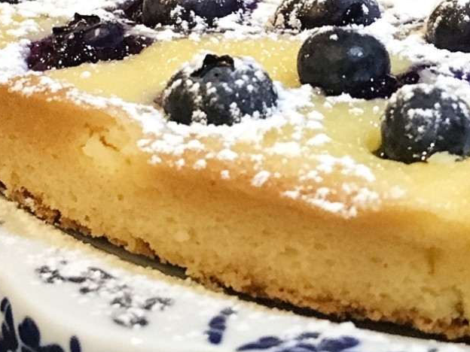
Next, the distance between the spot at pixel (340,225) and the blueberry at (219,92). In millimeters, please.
around 26 millimeters

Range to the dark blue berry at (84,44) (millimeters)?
around 273 millimeters

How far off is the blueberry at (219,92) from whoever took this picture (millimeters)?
around 252 millimeters

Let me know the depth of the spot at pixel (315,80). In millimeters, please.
around 262 millimeters

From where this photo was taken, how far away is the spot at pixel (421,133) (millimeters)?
around 245 millimeters

